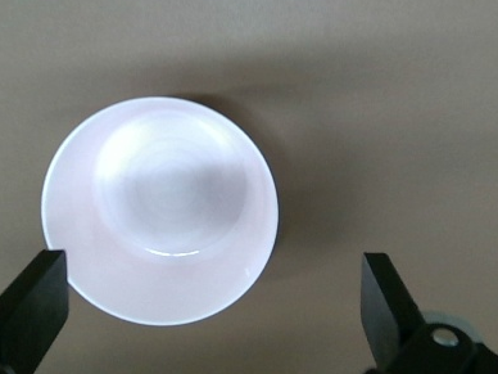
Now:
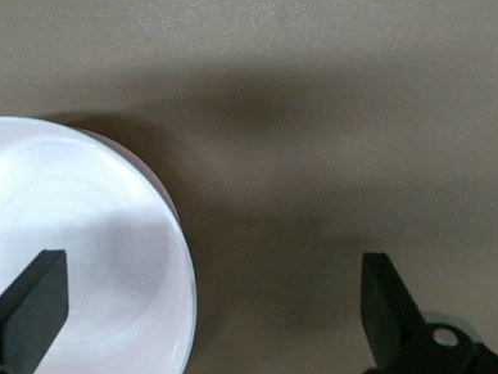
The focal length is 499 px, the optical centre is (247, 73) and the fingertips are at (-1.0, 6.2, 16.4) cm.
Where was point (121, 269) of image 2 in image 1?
[213, 201]
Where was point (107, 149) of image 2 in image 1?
[206, 118]
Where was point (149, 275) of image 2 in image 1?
[233, 205]
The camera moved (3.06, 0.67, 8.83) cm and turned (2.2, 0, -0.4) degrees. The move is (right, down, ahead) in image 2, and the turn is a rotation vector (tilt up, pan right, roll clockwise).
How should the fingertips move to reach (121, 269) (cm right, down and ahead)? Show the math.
In image 1: (213, 201)
Lens distortion: small
Corrected for the turn = (213, 201) rotated by (-2.2, 0, 0.4) degrees = (212, 221)
Parallax in x = 212 - 121 = 91 px
Pixels from centre = 212 - 247 = -35 px
Depth = (focal length * move right - pixels from centre * move ahead) / parallax = (499 * 3.06 - (-35) * 8.83) / 91 = (1526.94 - (-309.05)) / 91 = 1835.99 / 91 = 20.2 cm
Right of the camera = (x - centre x) * depth / focal length = (121 - 247) * 20.2 / 499 = -5.1 cm
Down from the camera = (y - centre y) * depth / focal length = (269 - 73) * 20.2 / 499 = 7.9 cm
From the fingertips = (right, down, depth) - fingertips = (-5.1, 7.9, 20.2) - (-1.0, 6.2, 16.4) = (-4.1, 1.7, 3.8) cm
Would closing now pinch that exact spot? no
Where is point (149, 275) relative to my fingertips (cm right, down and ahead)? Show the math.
In image 1: (233, 205)
Lens distortion: small
Corrected for the turn = (233, 205) rotated by (-2.2, 0, 0.4) degrees = (232, 226)
Parallax in x = 232 - 149 = 83 px
Pixels from centre = 232 - 247 = -15 px
Depth = (focal length * move right - pixels from centre * move ahead) / parallax = (499 * 3.06 - (-15) * 8.83) / 83 = (1526.94 - (-132.45)) / 83 = 1659.39 / 83 = 20.0 cm
Right of the camera = (x - centre x) * depth / focal length = (149 - 247) * 20.0 / 499 = -3.9 cm
Down from the camera = (y - centre y) * depth / focal length = (275 - 73) * 20.0 / 499 = 8.1 cm
From the fingertips = (right, down, depth) - fingertips = (-3.9, 8.1, 20.0) - (-1.0, 6.2, 16.4) = (-2.9, 1.9, 3.6) cm
Would closing now pinch that exact spot? no
